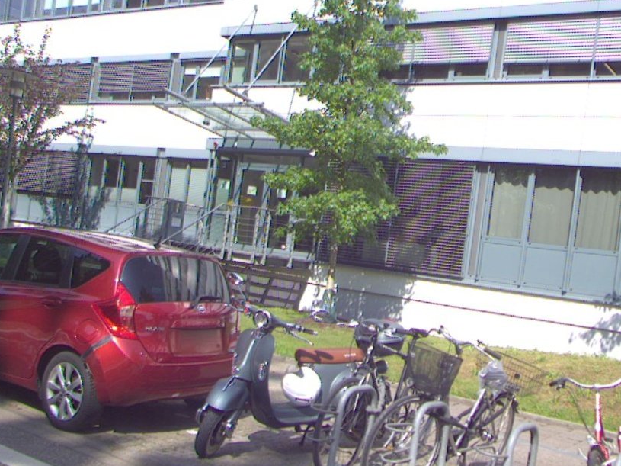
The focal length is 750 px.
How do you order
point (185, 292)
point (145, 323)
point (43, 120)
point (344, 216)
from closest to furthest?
point (145, 323) → point (185, 292) → point (344, 216) → point (43, 120)

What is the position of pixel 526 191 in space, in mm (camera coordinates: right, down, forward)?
(4673, -869, 15890)

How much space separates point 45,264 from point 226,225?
1056 cm

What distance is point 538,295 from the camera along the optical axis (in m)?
15.2

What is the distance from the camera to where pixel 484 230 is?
16.2m

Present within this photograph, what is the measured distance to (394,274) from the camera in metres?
17.3

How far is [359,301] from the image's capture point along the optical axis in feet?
58.9

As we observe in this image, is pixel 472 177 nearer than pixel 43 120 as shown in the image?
Yes

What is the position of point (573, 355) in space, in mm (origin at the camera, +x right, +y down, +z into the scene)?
(4309, 1926, 11921)

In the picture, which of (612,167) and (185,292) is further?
(612,167)

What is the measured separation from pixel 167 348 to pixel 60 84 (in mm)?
24813

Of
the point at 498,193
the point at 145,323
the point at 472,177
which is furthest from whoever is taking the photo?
the point at 472,177

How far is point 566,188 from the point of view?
1543cm

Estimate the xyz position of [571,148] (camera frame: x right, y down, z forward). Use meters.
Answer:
(5.33, -1.66, 15.03)

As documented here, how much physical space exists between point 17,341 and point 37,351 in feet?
0.84

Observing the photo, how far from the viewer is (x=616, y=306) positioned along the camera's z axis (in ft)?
46.7

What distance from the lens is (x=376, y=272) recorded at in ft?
57.9

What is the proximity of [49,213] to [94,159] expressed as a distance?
2727mm

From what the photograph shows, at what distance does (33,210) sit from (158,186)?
6645 millimetres

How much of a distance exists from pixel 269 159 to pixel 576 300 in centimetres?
1025

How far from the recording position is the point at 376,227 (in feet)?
51.3

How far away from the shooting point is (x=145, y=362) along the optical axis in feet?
19.4

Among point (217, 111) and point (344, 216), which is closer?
point (344, 216)
